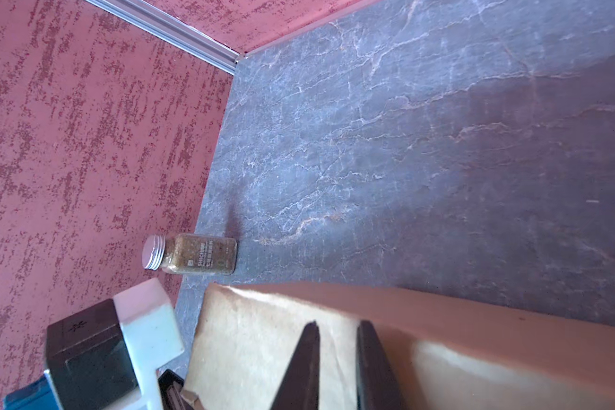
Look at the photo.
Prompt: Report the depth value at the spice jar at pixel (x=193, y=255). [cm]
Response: 43.2 cm

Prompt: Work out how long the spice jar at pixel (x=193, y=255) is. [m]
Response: 0.122 m

